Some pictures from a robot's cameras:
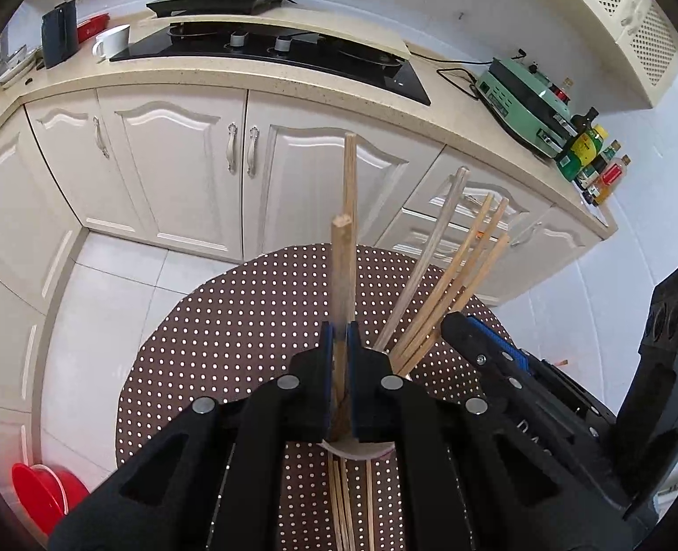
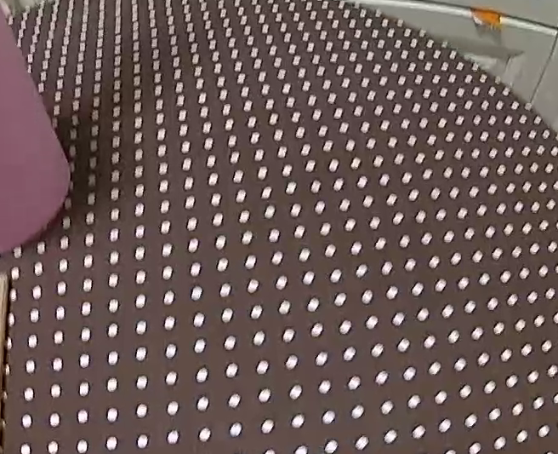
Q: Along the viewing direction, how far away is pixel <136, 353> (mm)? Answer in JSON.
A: {"value_mm": 193}
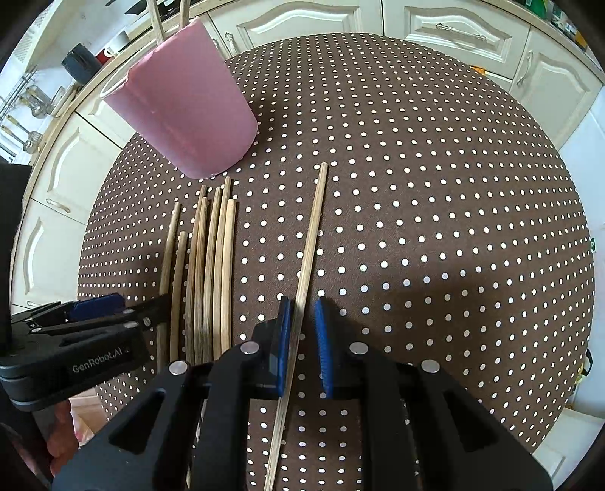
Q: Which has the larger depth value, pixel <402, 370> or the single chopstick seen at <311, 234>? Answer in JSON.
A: {"value": "single chopstick seen at <311, 234>"}
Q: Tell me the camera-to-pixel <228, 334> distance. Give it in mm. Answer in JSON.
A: {"value_mm": 122}
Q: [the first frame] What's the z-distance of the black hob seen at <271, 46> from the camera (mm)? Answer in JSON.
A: {"value_mm": 401}
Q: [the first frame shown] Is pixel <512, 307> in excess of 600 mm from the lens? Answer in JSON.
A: {"value": true}
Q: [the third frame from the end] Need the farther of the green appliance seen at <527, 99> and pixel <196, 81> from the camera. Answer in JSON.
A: {"value": "green appliance seen at <527, 99>"}
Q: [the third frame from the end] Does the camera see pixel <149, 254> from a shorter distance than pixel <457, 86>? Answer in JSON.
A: {"value": false}
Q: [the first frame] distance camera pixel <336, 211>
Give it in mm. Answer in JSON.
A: {"value_mm": 675}
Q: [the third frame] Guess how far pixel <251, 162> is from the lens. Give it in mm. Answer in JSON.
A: {"value_mm": 156}
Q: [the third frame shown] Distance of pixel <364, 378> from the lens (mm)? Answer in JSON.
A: {"value_mm": 63}
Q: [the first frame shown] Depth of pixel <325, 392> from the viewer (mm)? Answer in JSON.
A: {"value_mm": 77}
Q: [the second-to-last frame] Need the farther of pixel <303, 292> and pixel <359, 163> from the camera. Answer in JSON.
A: {"value": "pixel <359, 163>"}
